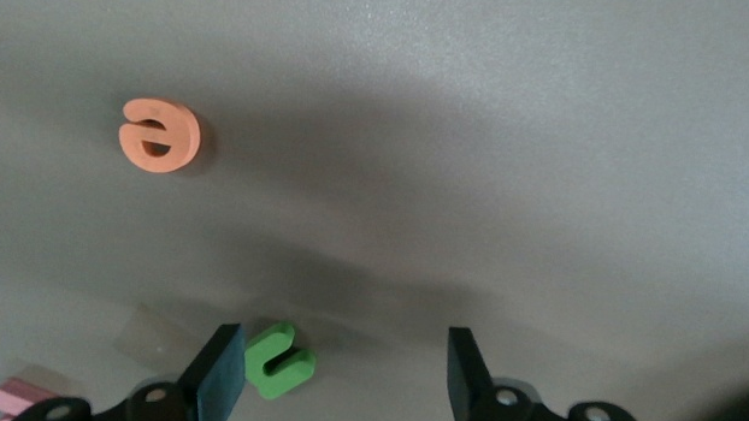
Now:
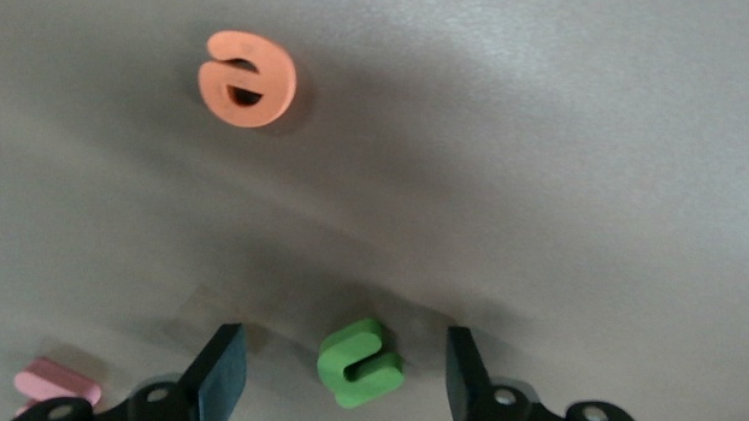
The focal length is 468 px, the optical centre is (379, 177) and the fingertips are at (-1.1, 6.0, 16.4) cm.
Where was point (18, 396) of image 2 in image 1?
out of view
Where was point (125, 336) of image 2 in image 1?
[80, 353]
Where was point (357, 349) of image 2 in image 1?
[272, 347]
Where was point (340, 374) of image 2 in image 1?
[260, 370]
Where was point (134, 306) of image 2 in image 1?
[83, 327]
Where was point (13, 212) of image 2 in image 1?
out of view
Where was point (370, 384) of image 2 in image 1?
[286, 377]
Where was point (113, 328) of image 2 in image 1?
[69, 348]
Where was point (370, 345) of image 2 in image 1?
[282, 343]
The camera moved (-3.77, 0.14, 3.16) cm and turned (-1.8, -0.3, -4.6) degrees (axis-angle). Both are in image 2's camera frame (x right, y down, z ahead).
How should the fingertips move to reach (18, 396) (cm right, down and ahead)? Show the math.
Match in image 1: out of view, so can't triangulate
Estimated depth: about 16.0 cm
Right of the camera: about -12.5 cm
Down from the camera: about 7.6 cm
From the fingertips = (right, down, depth) - fingertips = (-12.5, 7.6, 16.0) - (-1.1, 6.0, 16.4) = (-11.4, 1.6, -0.4) cm
If I closed now, would that point be between the fingertips? no
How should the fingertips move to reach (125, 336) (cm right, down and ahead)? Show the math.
Match in image 1: (80, 353)
Lens distortion: small
Corrected for the turn = (80, 353) rotated by (1.8, 0.3, 4.6) degrees = (74, 312)
Disparity in x = 74 - 125 = -51 px
Pixels from centre = 74 - 379 = -305 px
Depth = (focal length * move right - pixels from centre * move ahead) / disparity = (468 * (-3.77) - (-305) * 3.16) / (-51) = (-1764.36 - (-963.8)) / (-51) = -800.56 / (-51) = 15.7 cm
Right of the camera: about -8.7 cm
Down from the camera: about 5.4 cm
From the fingertips = (right, down, depth) - fingertips = (-8.7, 5.4, 15.7) - (-1.1, 6.0, 16.4) = (-7.6, -0.6, -0.7) cm
If I closed now, would that point be between the fingertips? no
